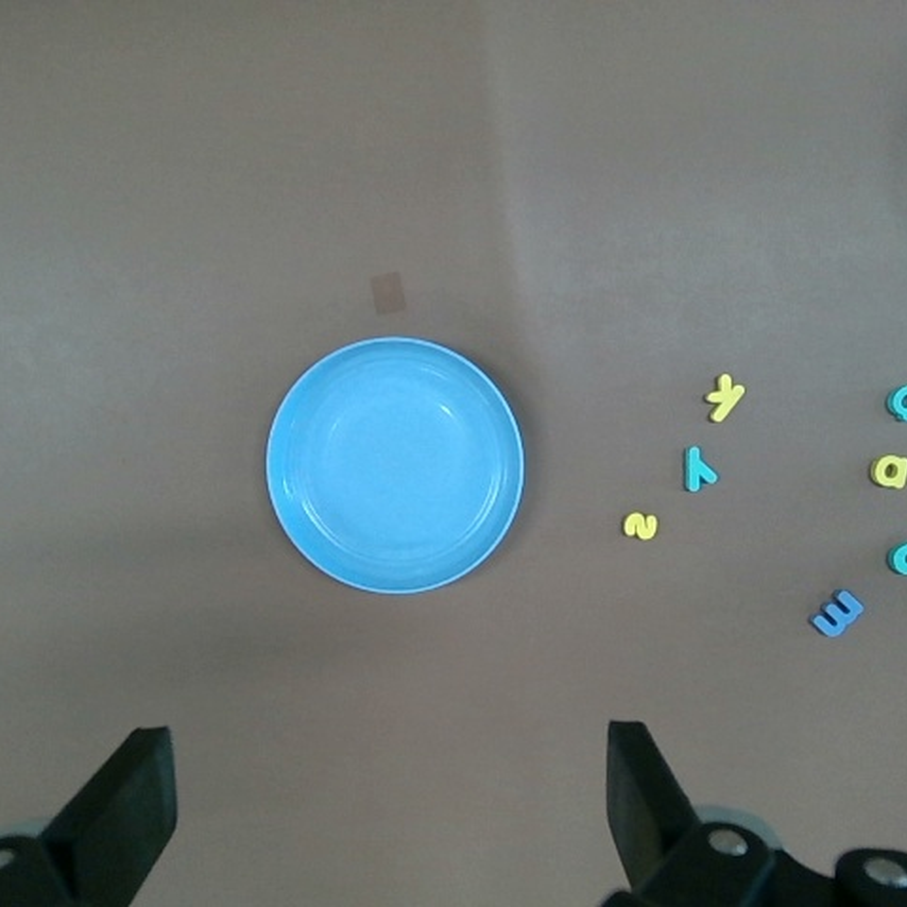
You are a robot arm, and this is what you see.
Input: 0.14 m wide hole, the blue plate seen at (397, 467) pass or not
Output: no
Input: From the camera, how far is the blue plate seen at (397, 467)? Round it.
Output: 58 cm
